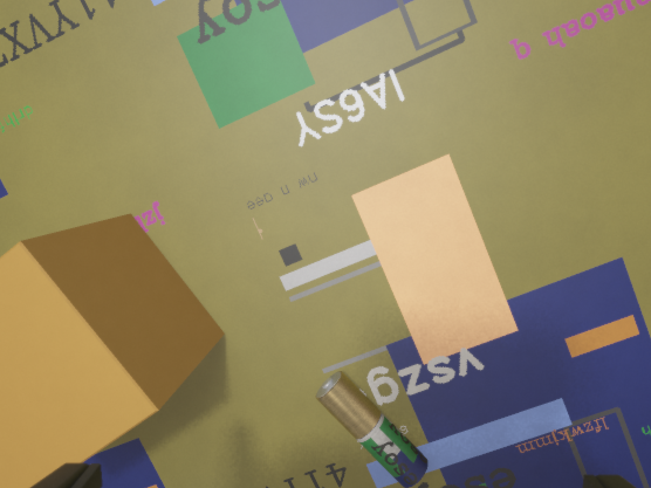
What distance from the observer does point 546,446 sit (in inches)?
7.50

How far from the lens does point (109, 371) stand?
13.8 cm

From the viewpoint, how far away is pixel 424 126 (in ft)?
0.567

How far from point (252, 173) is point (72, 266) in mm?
69

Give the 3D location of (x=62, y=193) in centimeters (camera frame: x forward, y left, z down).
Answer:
(19.4, 10.3, -2.0)

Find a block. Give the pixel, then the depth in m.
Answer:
(75, 348), 0.138 m

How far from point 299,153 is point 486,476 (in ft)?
0.492

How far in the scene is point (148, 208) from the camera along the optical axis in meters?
0.191

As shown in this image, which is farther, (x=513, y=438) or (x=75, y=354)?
(x=513, y=438)

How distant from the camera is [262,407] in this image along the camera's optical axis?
0.661 ft

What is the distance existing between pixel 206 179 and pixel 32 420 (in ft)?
0.312

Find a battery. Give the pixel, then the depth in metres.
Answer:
[372, 430], 0.183 metres

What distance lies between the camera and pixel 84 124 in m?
0.187

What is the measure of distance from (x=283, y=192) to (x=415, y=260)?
5.6 centimetres

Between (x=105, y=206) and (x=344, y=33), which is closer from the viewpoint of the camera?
(x=344, y=33)

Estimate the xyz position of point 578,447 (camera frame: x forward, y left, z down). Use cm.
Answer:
(18.9, -10.1, 8.1)

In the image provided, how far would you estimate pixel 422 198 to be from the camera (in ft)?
0.583

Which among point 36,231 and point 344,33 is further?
point 36,231

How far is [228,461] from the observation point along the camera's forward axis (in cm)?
20.8
